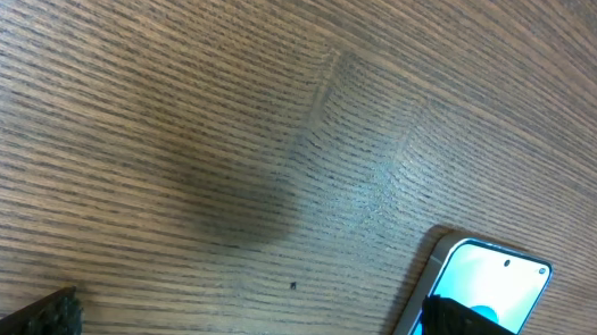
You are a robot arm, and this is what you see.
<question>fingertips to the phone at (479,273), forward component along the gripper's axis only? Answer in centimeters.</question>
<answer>4.6 cm.</answer>
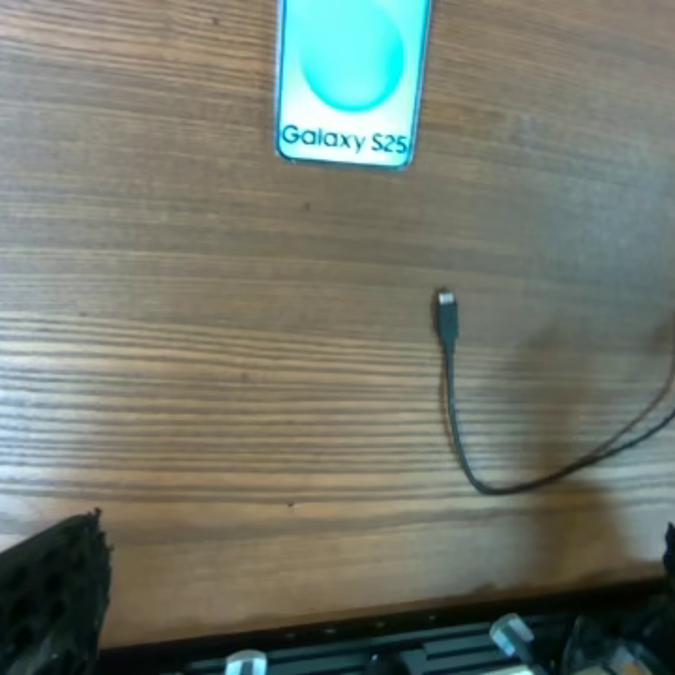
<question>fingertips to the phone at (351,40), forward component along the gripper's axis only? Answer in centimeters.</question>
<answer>24.6 cm.</answer>
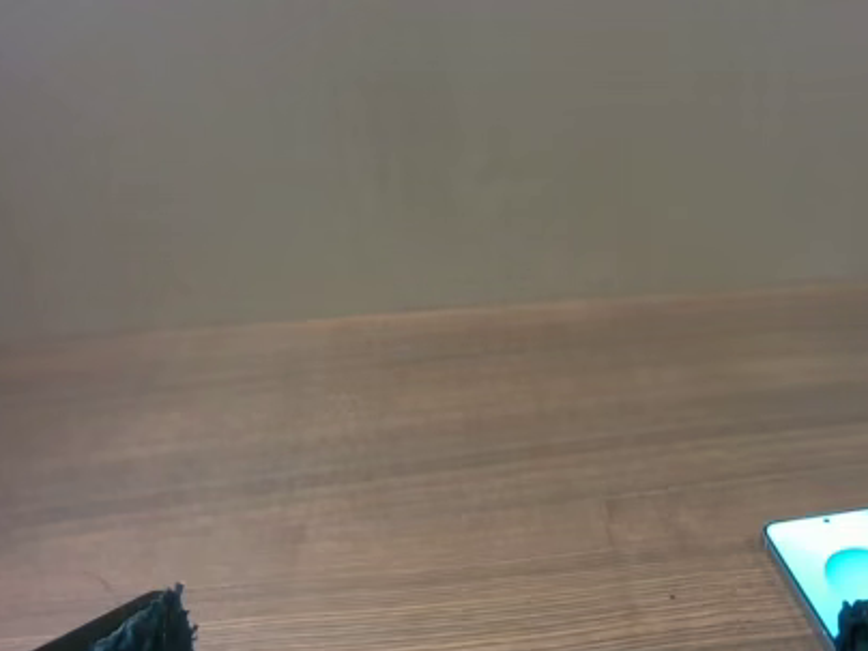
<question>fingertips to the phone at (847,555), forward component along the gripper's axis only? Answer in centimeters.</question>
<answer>19.0 cm.</answer>
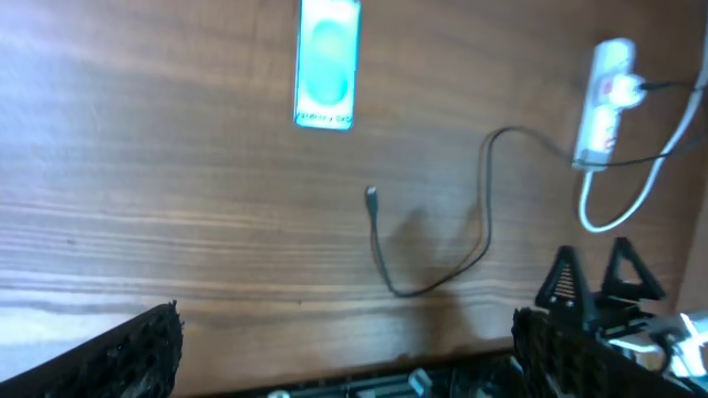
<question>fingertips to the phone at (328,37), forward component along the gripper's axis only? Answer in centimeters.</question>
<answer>36.6 cm.</answer>
